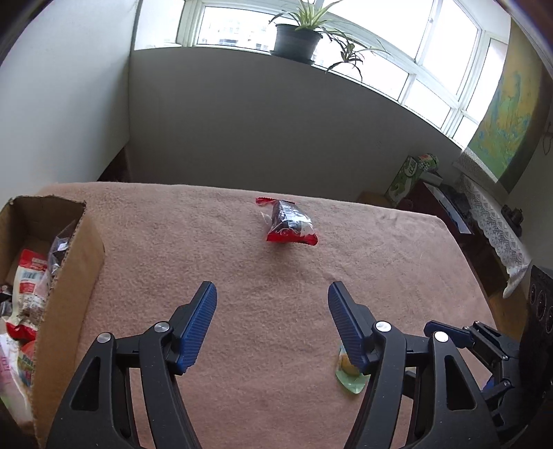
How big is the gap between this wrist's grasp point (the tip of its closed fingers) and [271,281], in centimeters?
7.2

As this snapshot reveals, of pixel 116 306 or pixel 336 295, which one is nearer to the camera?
pixel 336 295

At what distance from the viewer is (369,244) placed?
0.274 m

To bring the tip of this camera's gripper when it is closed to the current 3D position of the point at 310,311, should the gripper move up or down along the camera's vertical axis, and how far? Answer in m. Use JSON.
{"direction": "down", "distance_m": 0.042}

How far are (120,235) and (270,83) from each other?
1.873 ft

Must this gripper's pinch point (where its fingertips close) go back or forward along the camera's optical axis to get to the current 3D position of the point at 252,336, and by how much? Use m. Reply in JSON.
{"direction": "forward", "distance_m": 0.029}

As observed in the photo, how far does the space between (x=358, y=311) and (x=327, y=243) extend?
0.573ft

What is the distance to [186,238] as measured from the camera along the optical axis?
20.9cm

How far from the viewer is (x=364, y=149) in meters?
0.726

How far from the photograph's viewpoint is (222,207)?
0.828 ft

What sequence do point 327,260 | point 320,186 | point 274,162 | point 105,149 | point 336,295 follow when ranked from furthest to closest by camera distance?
point 320,186
point 274,162
point 105,149
point 327,260
point 336,295

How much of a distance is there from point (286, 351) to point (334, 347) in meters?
0.046

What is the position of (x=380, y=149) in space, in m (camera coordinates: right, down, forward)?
(0.432, -0.323, 0.733)

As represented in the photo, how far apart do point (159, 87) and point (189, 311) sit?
2.166 feet

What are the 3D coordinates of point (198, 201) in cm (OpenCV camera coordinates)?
(-9.1, -3.5, 24.9)

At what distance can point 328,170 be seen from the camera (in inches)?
30.89

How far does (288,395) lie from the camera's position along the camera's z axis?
5.06 inches

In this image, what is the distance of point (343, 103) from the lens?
586 mm

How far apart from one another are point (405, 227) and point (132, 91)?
792 millimetres

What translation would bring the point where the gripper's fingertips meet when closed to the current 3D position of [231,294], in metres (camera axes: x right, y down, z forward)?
(-0.036, 0.023, 0.051)

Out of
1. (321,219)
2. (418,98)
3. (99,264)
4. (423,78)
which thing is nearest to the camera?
(99,264)

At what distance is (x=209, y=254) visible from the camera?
0.205 meters

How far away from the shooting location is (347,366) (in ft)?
0.485

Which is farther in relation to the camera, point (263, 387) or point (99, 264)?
point (99, 264)

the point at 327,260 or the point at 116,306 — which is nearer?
the point at 116,306

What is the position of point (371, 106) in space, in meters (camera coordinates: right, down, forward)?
(0.345, -0.432, 0.596)

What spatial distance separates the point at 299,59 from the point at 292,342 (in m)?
0.687
